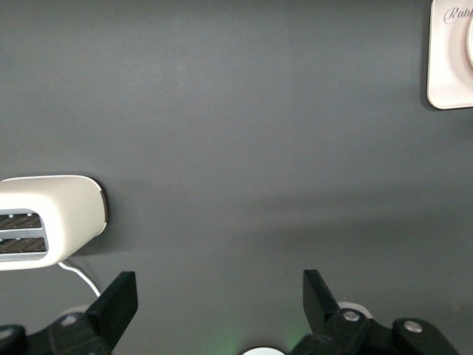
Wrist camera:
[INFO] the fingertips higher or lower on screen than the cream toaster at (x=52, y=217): lower
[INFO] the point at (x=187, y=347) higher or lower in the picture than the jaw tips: lower
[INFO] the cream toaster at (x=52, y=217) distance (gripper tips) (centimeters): 40.6
